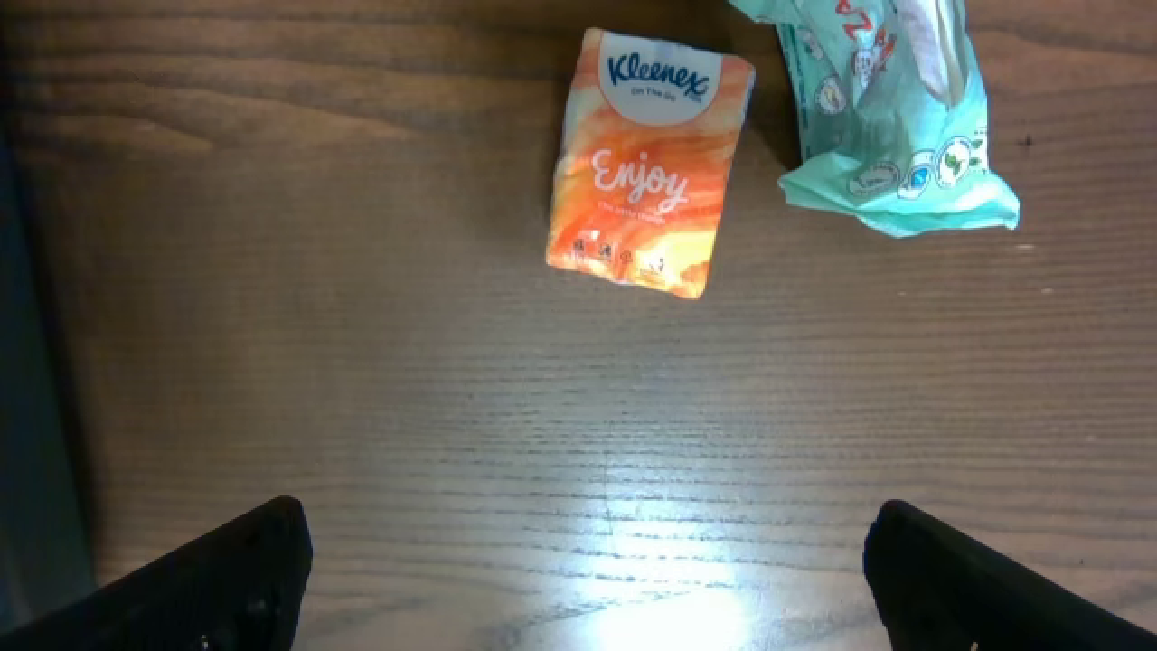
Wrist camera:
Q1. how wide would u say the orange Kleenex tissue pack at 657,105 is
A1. 5.0 cm

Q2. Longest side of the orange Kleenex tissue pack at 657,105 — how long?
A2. 7.1 cm

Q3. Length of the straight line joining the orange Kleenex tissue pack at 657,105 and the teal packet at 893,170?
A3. 6.8 cm

